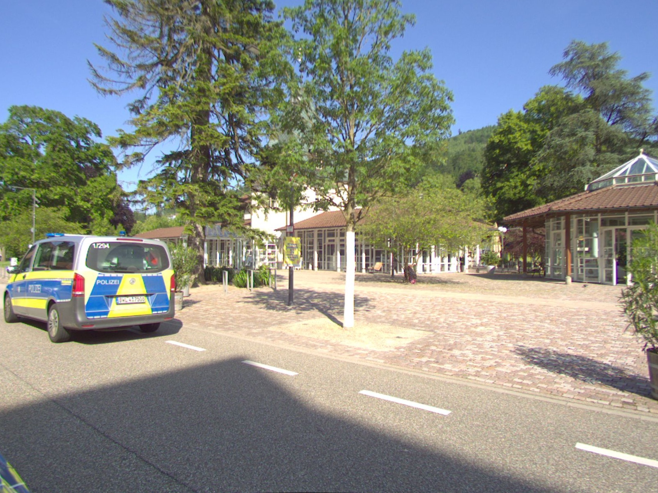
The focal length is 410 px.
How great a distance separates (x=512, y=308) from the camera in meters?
11.1

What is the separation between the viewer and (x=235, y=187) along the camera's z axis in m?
17.3

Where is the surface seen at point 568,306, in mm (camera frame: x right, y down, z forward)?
(6540, 1608, 11608)

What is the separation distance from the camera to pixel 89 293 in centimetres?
601

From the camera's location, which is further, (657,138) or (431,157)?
(657,138)

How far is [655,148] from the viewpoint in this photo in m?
31.7

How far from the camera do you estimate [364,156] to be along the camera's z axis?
8322mm

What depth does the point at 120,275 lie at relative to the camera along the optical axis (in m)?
6.24

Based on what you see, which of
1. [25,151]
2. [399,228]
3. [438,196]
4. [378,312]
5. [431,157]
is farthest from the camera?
[25,151]

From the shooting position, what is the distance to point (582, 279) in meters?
20.4

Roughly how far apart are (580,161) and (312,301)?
30.1 meters

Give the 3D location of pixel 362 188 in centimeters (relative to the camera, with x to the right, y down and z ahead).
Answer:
(74, -128, 935)

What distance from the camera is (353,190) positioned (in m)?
8.46

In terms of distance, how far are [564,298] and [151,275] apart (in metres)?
12.4

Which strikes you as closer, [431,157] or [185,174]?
[431,157]

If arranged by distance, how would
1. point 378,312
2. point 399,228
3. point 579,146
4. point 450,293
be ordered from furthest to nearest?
point 579,146 > point 399,228 > point 450,293 > point 378,312

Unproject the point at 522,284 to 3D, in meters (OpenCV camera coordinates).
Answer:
(9.34, 1.79, 20.39)

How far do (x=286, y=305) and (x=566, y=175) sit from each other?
31264 millimetres

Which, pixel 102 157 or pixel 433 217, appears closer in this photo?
pixel 433 217

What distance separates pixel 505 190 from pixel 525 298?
41481 mm

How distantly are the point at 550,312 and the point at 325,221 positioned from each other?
76.0 feet

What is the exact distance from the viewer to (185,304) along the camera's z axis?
23.3 feet

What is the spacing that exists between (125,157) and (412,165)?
16.1 metres
